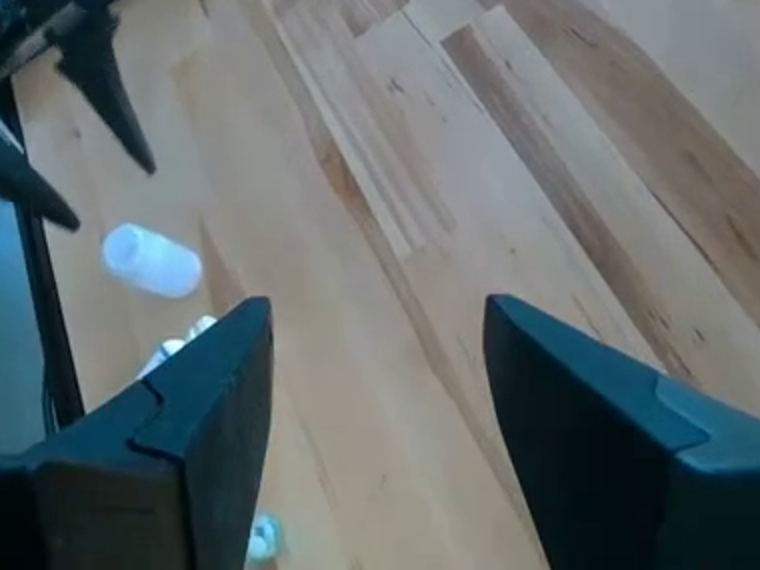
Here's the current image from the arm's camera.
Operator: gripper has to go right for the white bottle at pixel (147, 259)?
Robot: Nope.
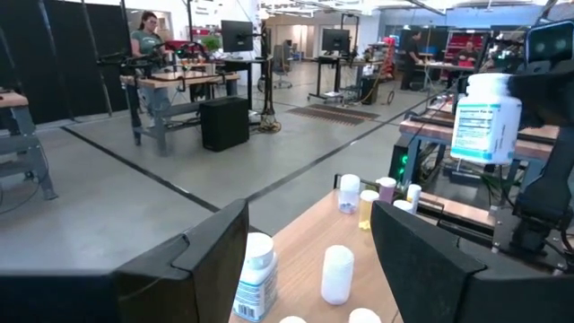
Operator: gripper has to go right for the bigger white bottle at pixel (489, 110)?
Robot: Yep.
